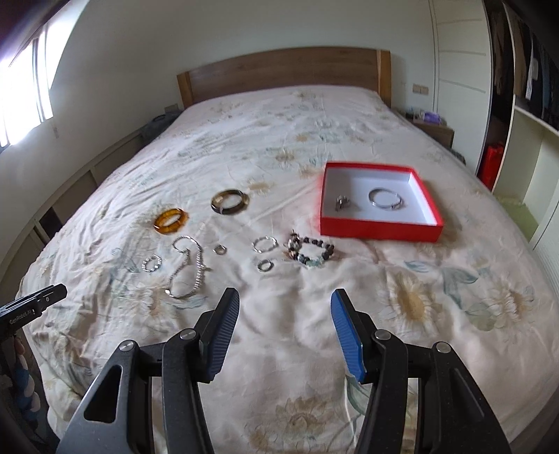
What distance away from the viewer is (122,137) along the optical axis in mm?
1344

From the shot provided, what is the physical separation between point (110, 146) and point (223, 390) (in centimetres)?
198.2

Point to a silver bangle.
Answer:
(384, 198)

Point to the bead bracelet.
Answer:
[311, 251]

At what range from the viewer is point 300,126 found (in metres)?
0.810

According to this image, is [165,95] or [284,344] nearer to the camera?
[284,344]

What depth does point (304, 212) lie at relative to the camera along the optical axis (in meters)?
0.387

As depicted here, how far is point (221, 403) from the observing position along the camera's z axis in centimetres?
16.4

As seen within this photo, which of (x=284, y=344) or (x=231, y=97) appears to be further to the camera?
(x=231, y=97)

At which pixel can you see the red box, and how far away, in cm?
(380, 228), 29.9 cm

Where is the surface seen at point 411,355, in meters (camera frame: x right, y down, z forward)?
(0.047, 0.043, 0.061)

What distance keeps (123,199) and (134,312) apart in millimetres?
513

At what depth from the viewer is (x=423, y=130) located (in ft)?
4.163

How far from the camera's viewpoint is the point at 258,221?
1.276 feet

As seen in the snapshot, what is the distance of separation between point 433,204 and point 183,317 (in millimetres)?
427

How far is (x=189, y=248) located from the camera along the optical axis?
35.4cm

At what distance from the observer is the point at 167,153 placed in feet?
2.808

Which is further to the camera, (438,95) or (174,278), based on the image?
(438,95)

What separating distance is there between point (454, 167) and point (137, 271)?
0.811m

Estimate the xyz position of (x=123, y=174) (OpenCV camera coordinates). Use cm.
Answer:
(-79.3, -31.8, 80.7)
